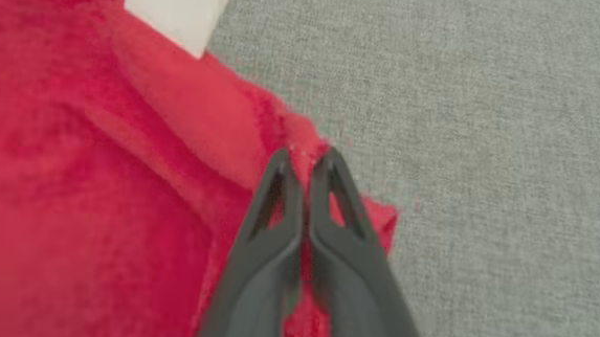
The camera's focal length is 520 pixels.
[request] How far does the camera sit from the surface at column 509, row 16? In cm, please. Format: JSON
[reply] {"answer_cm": 22.4}
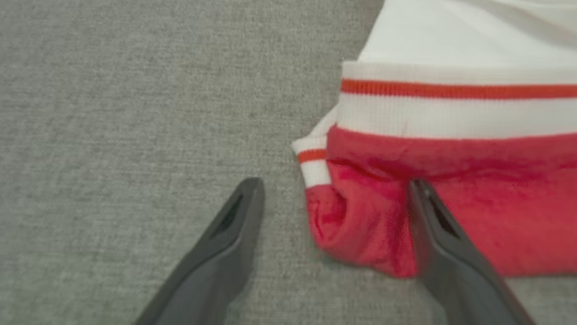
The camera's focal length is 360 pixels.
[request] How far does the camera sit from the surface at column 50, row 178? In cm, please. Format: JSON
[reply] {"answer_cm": 10.8}
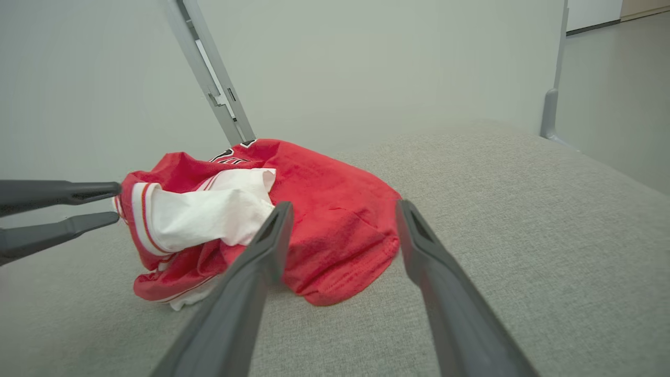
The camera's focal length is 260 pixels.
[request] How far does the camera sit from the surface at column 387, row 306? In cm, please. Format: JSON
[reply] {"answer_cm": 20.5}
